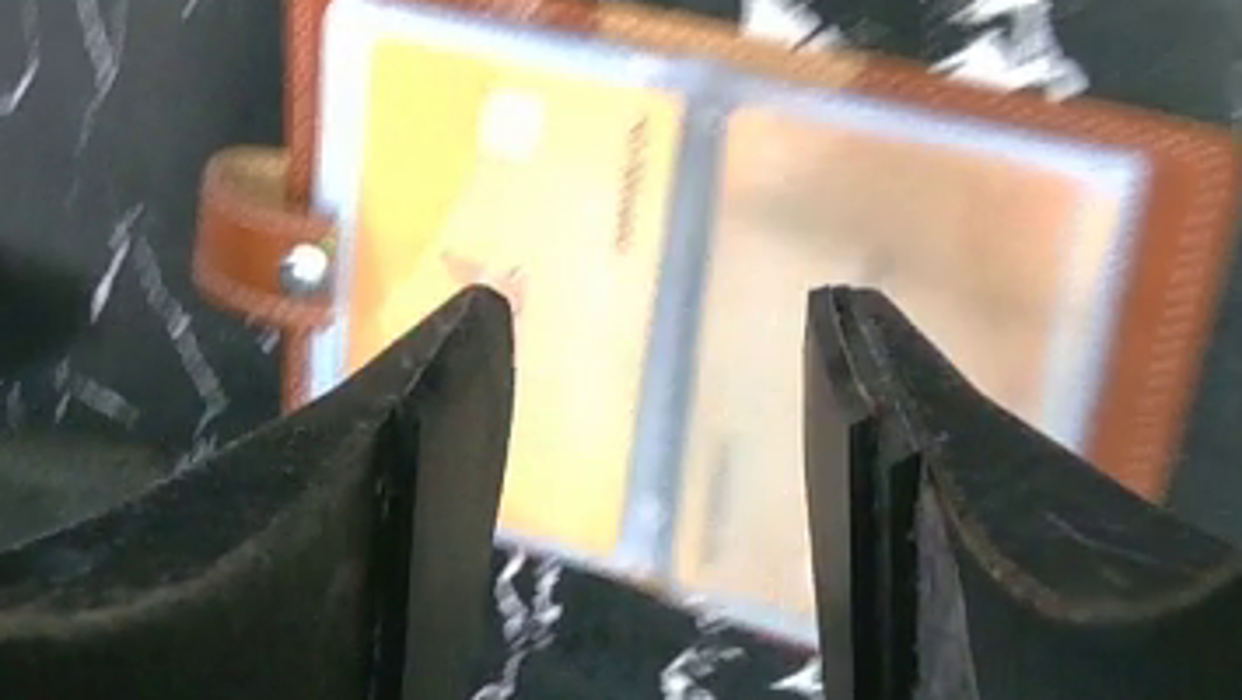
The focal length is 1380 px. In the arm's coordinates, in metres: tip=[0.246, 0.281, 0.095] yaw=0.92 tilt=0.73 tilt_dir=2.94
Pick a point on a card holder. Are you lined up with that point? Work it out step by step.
Card holder: pixel (652, 176)
Where the gripper would land, going straight down: (822, 170)
Offset right in the image ≈ -0.028 m
Offset up in the image ≈ -0.003 m
Image right, in the arm's axes = (cos(yaw), sin(yaw)) = (cos(0.92), sin(0.92)) = (0.606, 0.796)
Image up, in the arm's axes = (-sin(yaw), cos(yaw)) = (-0.796, 0.606)
Move = offset right × image right + offset up × image up = -0.028 × (0.606, 0.796) + (-0.003) × (-0.796, 0.606) = (-0.015, -0.024) m
New position = tip + move = (0.246, 0.281) + (-0.015, -0.024) = (0.231, 0.257) m
Length of the move = √((-0.015)² + (-0.024)²) = 0.028 m
Lined up (within 0.02 m)? 0.028 ≥ 0.02, so no
